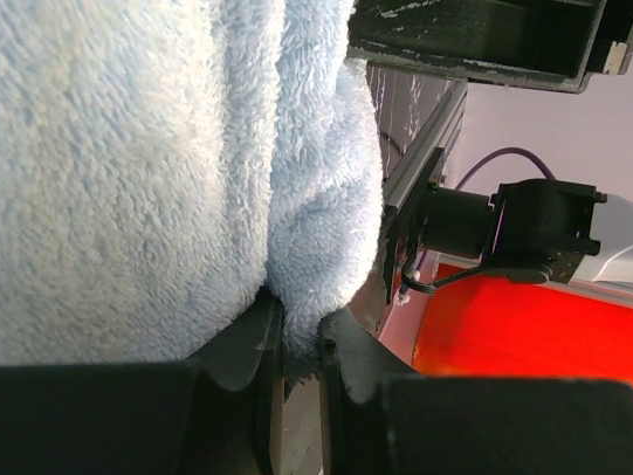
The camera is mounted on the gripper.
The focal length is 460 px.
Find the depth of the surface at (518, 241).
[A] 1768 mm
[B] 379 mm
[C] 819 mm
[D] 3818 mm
B
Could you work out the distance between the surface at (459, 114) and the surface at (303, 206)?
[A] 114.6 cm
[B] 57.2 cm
B
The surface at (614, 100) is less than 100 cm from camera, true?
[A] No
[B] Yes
B
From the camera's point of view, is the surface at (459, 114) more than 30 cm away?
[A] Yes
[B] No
A
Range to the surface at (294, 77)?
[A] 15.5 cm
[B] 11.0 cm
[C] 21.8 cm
B
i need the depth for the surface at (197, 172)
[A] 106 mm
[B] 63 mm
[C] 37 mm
A
